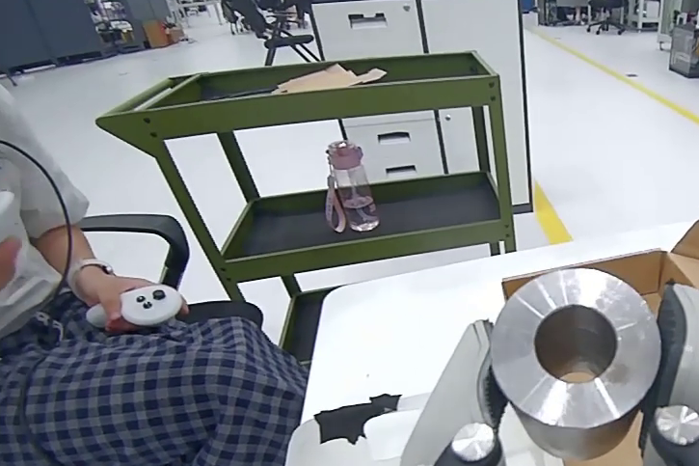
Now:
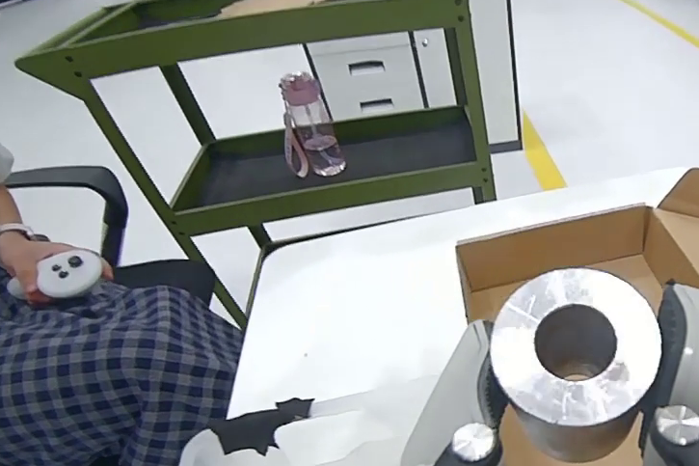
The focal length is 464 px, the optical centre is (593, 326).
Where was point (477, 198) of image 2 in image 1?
[494, 251]
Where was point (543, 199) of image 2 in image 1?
[562, 248]
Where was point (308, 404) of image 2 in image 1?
[396, 400]
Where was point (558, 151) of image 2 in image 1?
[565, 212]
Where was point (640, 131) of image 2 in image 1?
[642, 195]
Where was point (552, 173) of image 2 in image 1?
[560, 230]
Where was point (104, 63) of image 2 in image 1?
[177, 126]
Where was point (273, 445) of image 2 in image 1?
[361, 437]
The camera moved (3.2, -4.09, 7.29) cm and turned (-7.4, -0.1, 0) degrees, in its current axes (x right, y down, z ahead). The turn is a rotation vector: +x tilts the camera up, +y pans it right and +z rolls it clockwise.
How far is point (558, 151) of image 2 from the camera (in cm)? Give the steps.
In image 1: (565, 212)
Lens distortion: small
Without the rotation = (565, 212) rotated by (7.4, 0.1, 0) degrees = (565, 146)
Disparity in x = 565 - 558 = 7 px, too small to triangulate
Depth by eye ≈ 194.1 cm
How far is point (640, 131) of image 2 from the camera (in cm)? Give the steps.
In image 1: (642, 195)
Lens distortion: small
Without the rotation = (642, 195) rotated by (7.4, 0.1, 0) degrees = (645, 127)
Disparity in x = 645 - 640 = 5 px, too small to triangulate
Depth by eye ≈ 207.1 cm
